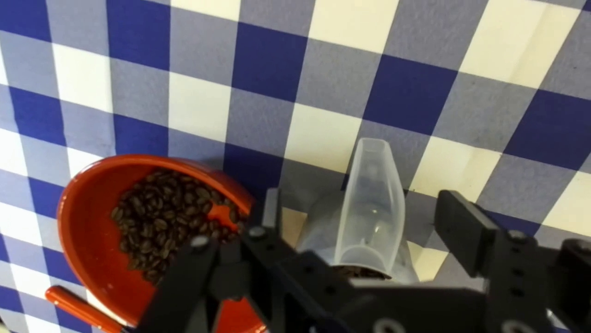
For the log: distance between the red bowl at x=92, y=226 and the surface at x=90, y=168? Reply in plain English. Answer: The surface at x=90, y=168 lies at a distance from the red bowl at x=92, y=226 of about 73 millimeters.
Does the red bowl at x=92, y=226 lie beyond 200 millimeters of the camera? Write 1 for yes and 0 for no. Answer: 1
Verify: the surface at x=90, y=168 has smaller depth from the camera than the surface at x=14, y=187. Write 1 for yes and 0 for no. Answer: 1
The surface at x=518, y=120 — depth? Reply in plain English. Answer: The surface at x=518, y=120 sits 206 millimeters from the camera.
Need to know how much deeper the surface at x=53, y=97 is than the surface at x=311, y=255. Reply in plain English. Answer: Behind the surface at x=311, y=255, at a greater camera distance, sits the surface at x=53, y=97, by 155 millimeters.
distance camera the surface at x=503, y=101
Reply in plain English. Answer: The distance from the camera to the surface at x=503, y=101 comes out to 203 millimeters.
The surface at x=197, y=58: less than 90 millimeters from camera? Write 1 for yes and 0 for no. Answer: 0
